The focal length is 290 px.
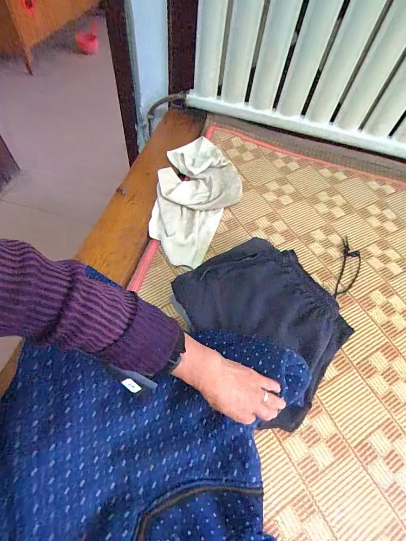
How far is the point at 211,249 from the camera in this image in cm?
69.2

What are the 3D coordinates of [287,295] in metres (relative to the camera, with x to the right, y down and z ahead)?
(0.163, 0.049, 0.564)

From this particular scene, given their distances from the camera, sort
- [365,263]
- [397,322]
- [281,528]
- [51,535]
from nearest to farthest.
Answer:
[51,535] → [281,528] → [397,322] → [365,263]

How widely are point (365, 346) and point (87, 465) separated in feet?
1.803

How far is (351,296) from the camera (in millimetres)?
652

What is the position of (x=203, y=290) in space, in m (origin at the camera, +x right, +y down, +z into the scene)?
(0.000, 0.038, 0.552)

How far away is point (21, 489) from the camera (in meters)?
0.388

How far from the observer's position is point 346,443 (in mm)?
510

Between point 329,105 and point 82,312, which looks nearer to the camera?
point 82,312

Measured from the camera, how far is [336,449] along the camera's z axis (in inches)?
19.78

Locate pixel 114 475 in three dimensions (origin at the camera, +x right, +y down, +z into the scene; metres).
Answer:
(-0.135, 0.312, 0.445)

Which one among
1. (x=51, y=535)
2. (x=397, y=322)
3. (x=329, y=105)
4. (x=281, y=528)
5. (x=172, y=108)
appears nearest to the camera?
(x=51, y=535)

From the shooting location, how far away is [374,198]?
82.2 centimetres

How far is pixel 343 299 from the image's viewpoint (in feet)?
2.109

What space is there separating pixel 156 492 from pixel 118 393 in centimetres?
15.6

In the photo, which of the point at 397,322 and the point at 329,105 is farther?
the point at 329,105

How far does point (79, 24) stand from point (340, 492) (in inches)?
81.80

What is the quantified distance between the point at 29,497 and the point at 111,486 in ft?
0.355

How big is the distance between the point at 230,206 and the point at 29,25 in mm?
1916

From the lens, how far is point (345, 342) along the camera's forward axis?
59.2 centimetres

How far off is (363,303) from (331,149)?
50.5cm

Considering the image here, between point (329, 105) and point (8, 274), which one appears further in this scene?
point (329, 105)

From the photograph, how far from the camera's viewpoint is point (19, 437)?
1.370 ft
